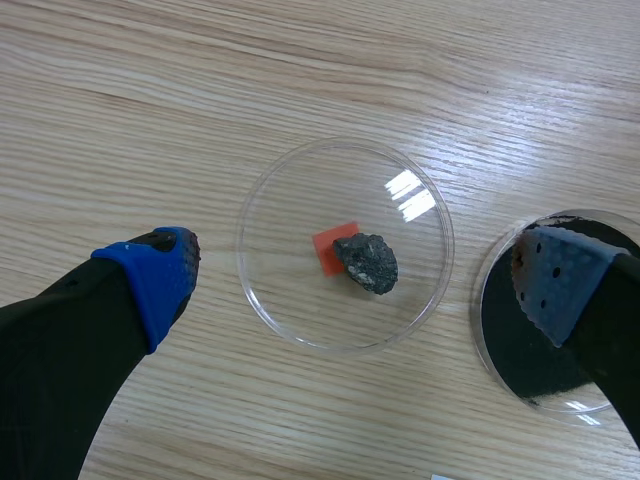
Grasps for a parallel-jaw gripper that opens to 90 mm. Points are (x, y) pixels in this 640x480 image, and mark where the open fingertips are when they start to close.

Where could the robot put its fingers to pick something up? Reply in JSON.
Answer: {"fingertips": [[324, 286], [410, 238]]}

